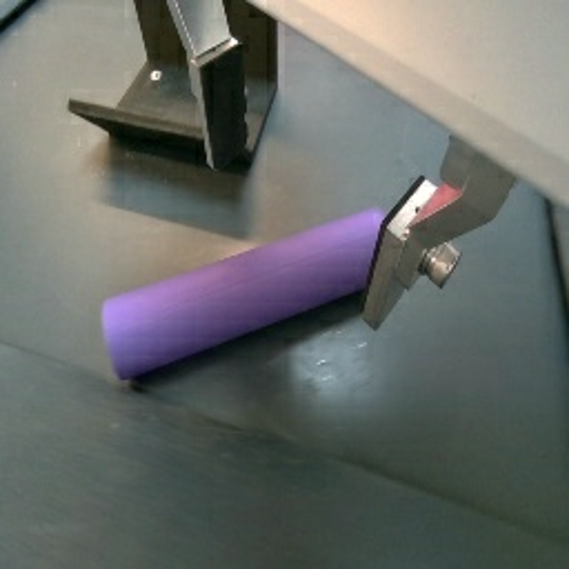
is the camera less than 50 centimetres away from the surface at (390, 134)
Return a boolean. true
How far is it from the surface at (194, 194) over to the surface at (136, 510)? 16.7 centimetres
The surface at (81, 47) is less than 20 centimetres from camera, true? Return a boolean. false
